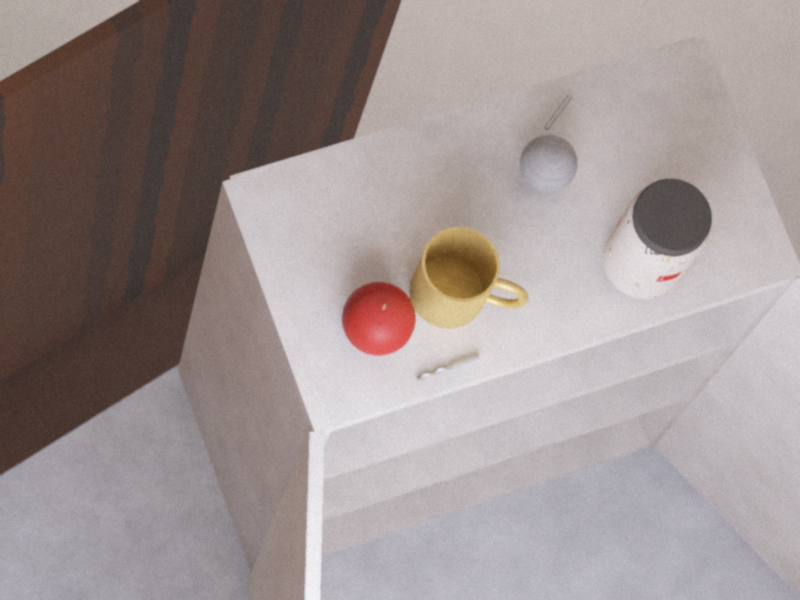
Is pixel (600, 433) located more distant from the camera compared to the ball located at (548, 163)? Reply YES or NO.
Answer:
YES
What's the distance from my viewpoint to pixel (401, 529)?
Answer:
Approx. 3.48m
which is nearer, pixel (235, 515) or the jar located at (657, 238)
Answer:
The jar located at (657, 238)
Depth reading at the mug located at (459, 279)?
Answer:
Approx. 2.89m
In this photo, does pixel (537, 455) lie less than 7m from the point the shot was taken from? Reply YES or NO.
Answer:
YES
